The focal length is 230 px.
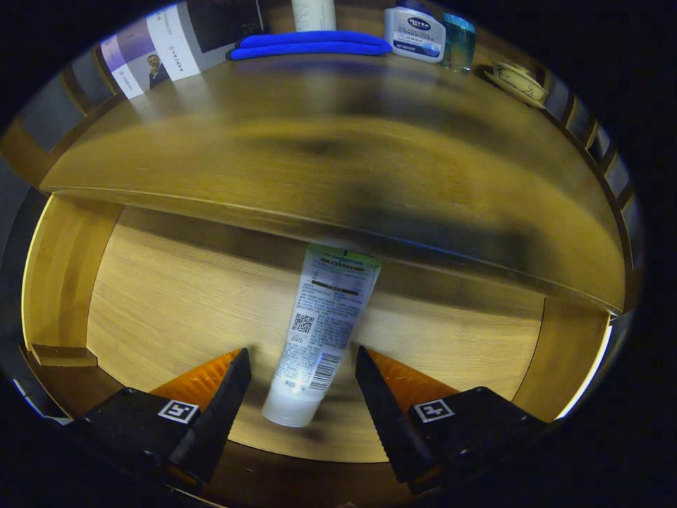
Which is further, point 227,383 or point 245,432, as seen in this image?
point 245,432

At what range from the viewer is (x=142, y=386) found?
12.0cm

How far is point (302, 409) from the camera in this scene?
126 millimetres

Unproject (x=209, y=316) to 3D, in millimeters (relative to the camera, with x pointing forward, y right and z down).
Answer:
(153, -98, 55)

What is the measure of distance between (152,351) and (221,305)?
90 millimetres

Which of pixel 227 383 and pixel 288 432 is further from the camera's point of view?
pixel 288 432

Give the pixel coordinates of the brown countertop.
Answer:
(344, 141)

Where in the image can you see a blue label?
(413, 34)

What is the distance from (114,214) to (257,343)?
0.219m

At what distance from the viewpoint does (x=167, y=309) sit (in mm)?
149

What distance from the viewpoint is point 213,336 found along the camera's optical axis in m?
0.149

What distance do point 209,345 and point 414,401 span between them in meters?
0.151

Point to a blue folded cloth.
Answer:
[309,44]

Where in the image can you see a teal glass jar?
[458, 41]

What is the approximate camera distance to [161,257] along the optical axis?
0.524 ft

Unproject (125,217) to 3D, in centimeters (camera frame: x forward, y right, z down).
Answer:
(16.5, -22.1, -4.9)

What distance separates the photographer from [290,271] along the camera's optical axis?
0.170m

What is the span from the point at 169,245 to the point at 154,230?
2.9 centimetres

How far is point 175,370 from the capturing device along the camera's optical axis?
0.440ft

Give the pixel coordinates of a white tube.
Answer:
(323,331)

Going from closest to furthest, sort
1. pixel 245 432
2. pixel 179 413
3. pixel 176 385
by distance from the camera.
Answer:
1. pixel 179 413
2. pixel 176 385
3. pixel 245 432

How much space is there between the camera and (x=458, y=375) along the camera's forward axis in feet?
0.520

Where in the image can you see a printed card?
[150,53]
